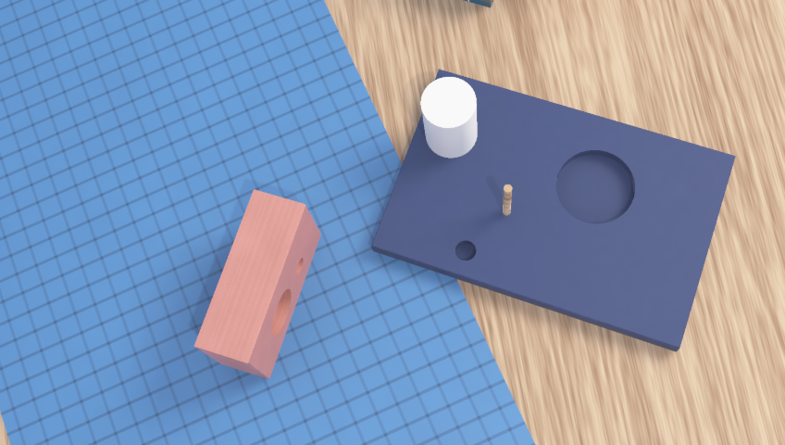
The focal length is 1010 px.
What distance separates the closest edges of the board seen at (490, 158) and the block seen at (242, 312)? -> ~3.4 centimeters
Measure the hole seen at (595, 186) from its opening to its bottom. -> ~0.8 centimeters
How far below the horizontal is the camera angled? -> ~72 deg
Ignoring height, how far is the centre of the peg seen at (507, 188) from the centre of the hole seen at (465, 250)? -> ~3.4 centimeters
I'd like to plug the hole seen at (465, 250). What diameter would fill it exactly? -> ~1.3 centimeters
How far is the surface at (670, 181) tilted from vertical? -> ~90 deg
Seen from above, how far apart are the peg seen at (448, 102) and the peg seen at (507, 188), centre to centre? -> ~6.1 centimeters
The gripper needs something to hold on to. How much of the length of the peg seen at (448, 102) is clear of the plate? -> ~4.7 centimeters
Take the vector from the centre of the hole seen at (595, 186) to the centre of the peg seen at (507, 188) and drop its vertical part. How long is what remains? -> ~5.5 centimeters
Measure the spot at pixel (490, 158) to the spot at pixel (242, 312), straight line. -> ~17.9 centimeters
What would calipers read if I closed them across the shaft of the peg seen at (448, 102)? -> ~3.2 centimeters
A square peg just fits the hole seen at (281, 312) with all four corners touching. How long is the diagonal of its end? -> ~2.9 centimeters
